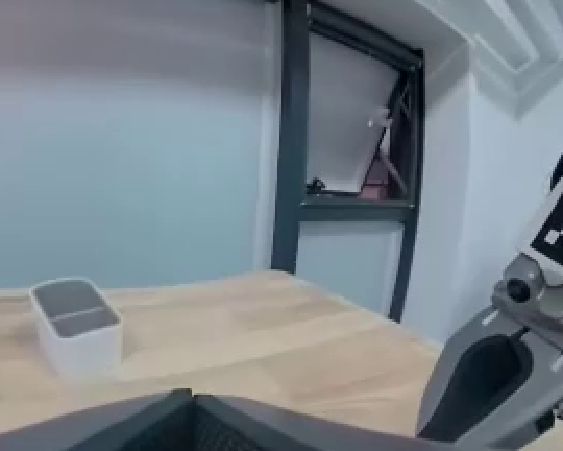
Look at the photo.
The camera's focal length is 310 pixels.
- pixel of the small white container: (x=76, y=324)
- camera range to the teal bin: not in view
